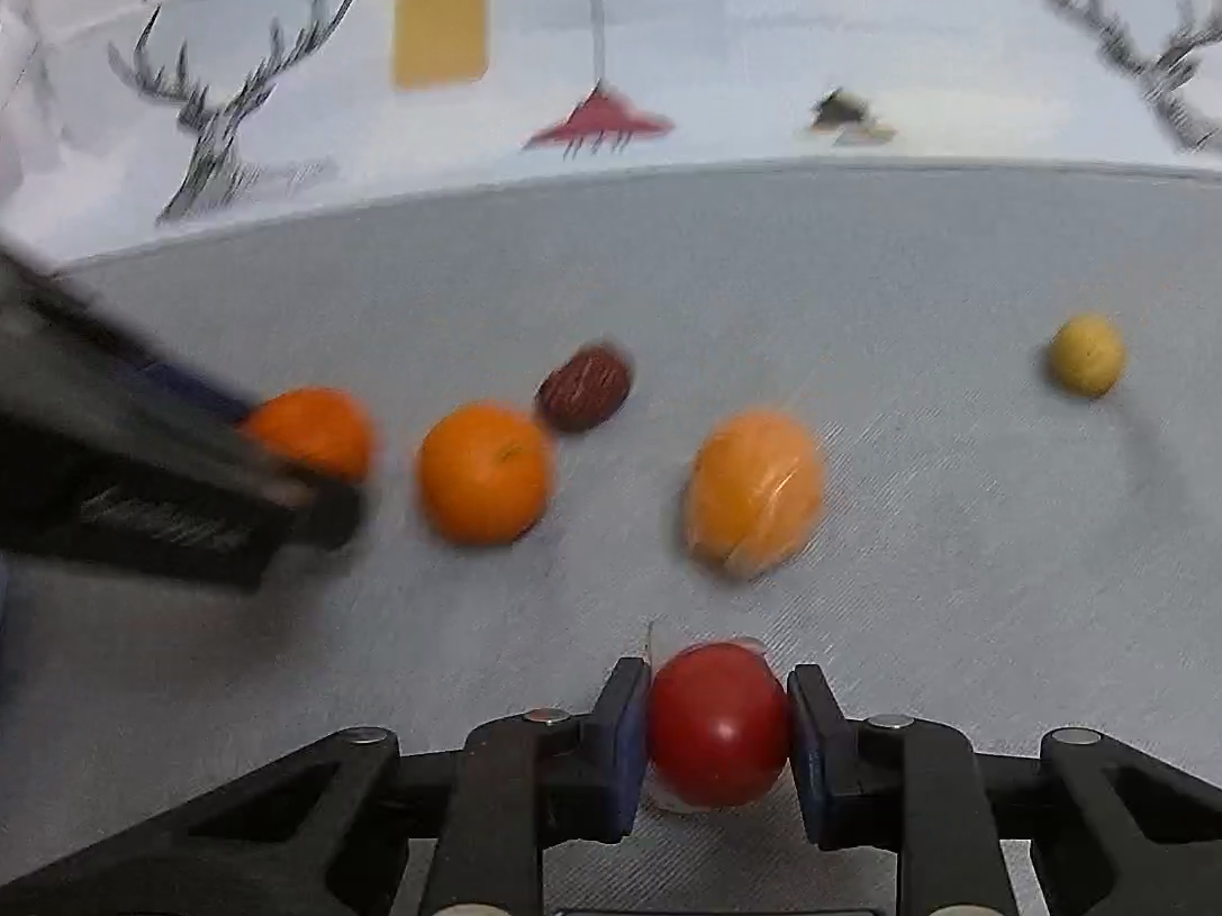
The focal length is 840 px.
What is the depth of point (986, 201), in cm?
36.2
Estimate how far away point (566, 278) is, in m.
0.318
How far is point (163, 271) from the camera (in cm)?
35.0
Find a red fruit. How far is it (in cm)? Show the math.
Position in the image: (718, 723)
Edge pixels: (712, 641), (725, 808)
Span in the image = sqrt((725 - 712)^2 + (808 - 641)^2) = 168 px
Physical span ≈ 2.7 cm
Depth = focal length * physical span / span in the image = 840 * 2.7 / 168 = 13.5 cm
